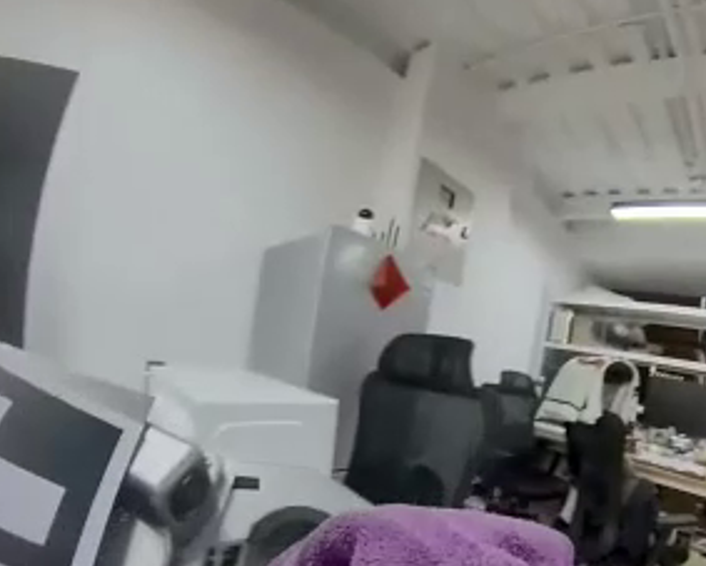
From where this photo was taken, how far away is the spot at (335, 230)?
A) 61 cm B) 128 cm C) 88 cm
B
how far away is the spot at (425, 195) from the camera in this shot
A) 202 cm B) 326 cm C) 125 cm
A
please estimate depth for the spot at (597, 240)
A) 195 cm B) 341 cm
B
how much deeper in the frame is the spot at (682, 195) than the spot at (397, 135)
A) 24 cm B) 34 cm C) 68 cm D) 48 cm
D
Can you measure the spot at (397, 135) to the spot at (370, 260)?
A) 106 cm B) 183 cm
A
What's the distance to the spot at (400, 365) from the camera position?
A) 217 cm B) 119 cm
B
